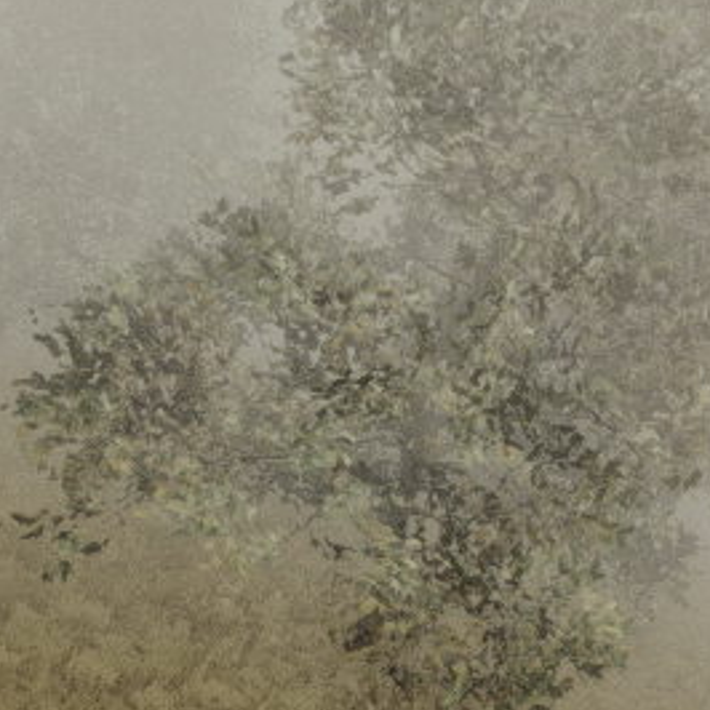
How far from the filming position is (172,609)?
45.6ft

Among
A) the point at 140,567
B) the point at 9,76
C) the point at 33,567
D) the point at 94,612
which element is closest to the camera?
the point at 94,612

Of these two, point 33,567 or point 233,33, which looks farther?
point 233,33

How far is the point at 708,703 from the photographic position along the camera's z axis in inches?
659

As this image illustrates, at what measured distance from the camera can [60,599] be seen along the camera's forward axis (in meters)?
13.2

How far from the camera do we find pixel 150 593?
14.4 m

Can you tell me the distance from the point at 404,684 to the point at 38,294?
20.4 metres

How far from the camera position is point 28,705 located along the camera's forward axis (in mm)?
10373

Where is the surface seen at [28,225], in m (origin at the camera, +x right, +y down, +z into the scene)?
(-8.80, -3.75, 26.46)

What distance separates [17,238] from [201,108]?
949 cm

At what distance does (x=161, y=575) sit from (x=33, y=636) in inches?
143

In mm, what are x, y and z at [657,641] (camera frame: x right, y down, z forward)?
(7655, 7141, 20467)

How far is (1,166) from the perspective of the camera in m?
28.7

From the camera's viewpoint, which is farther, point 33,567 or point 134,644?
point 33,567

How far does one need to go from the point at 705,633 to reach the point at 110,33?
2398 centimetres

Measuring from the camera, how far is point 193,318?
11.6 m

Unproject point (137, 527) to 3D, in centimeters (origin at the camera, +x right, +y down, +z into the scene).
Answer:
(-377, 314, 1714)

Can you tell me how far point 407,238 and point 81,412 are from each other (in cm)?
794

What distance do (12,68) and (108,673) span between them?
24.8 meters

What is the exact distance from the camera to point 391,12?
7.95m

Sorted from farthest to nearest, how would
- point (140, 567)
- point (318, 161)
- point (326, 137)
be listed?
point (318, 161), point (140, 567), point (326, 137)

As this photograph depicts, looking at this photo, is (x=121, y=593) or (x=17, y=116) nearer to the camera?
(x=121, y=593)

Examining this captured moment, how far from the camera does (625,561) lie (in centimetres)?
1961
